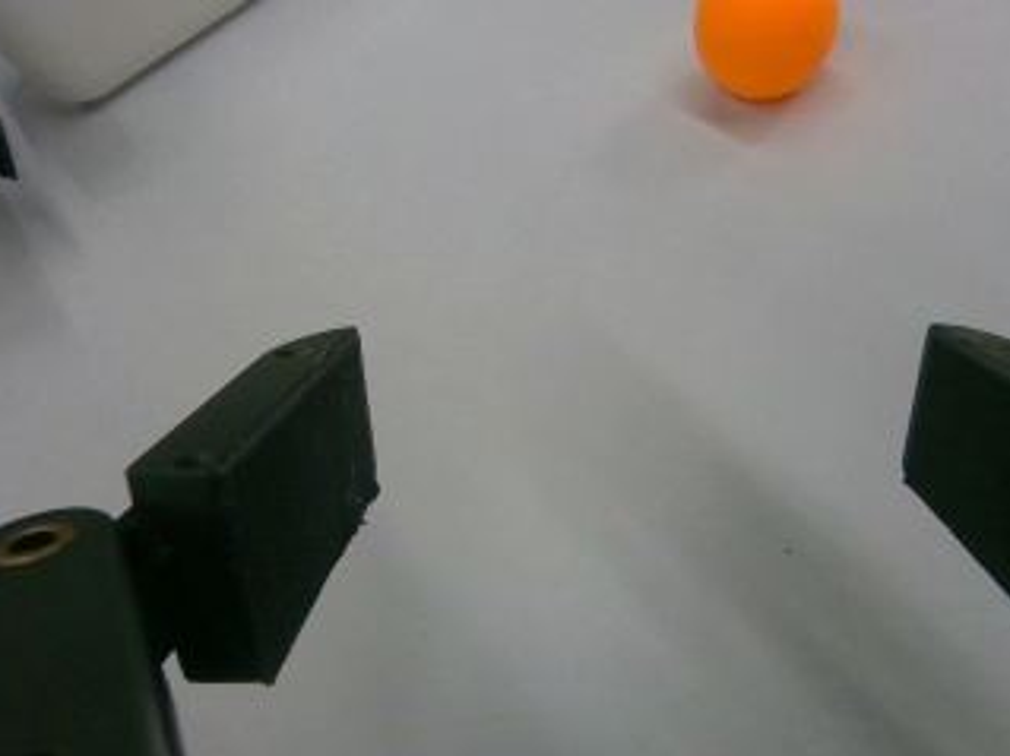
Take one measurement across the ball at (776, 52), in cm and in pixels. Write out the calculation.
Real size ~ 3.6 cm
Edge pixels: (698, 52), (831, 52)
Apparent size = 831 - 698 = 133 px
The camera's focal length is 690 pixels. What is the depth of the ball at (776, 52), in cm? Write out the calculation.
Depth = focal length * real size / apparent size = 690 * 3.6 / 133 = 18.7 cm
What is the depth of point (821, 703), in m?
0.13
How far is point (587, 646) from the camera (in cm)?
14.1
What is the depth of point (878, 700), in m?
0.13
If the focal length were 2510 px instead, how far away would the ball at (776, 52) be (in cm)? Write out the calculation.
Depth = focal length * real size / apparent size = 2510 * 3.6 / 133 = 67.9 cm
